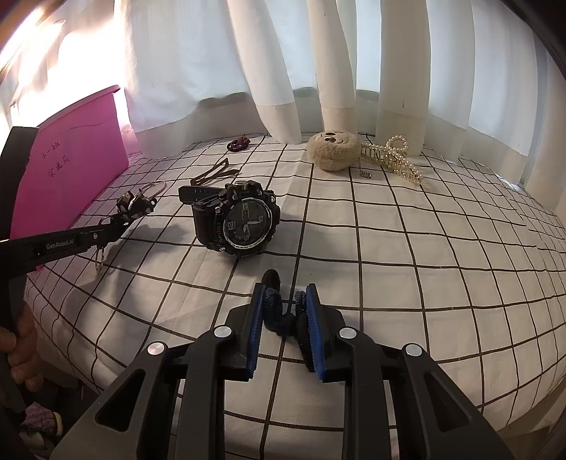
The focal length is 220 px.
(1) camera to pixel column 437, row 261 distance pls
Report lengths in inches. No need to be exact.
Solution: I'd estimate 6 in.
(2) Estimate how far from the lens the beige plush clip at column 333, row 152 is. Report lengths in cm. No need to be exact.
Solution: Roughly 23 cm from the viewpoint.
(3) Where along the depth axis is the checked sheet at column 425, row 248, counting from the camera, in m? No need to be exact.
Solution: That's 0.16 m.
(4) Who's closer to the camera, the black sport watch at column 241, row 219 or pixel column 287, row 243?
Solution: Should be the black sport watch at column 241, row 219.
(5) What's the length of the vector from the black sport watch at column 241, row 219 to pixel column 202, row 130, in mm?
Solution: Around 345 mm.
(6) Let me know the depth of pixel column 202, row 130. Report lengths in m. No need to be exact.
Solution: Around 0.38 m.
